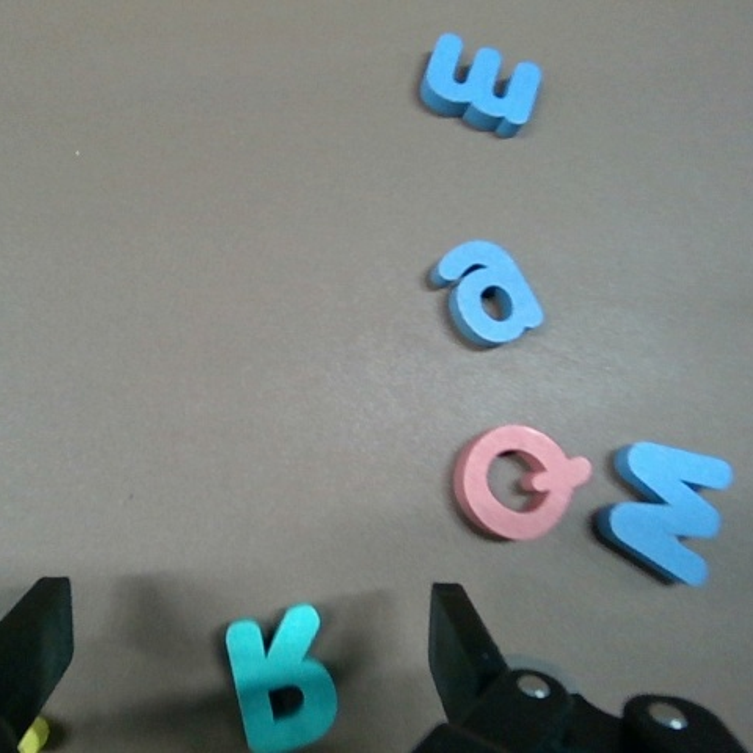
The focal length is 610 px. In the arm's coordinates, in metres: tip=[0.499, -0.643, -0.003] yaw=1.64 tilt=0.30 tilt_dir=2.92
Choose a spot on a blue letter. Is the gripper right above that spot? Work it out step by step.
Blue letter: at (262, 673)
Where the gripper would land: (251, 610)
Offset right in the image ≈ 0.003 m
Offset up in the image ≈ -0.015 m
Image right, in the arm's axes = (cos(yaw), sin(yaw)) = (cos(1.64), sin(1.64)) = (-0.069, 0.998)
Image up, in the arm's axes = (-sin(yaw), cos(yaw)) = (-0.998, -0.069)
Move = offset right × image right + offset up × image up = 0.003 × (-0.069, 0.998) + (-0.015) × (-0.998, -0.069) = (0.015, 0.004) m
New position = tip + move = (0.499, -0.643) + (0.015, 0.004) = (0.514, -0.639) m
Distance to move = √(0.015² + 0.004²) = 0.016 m
Lined up (within 0.02 m)? 0.016 < 0.02, so yes
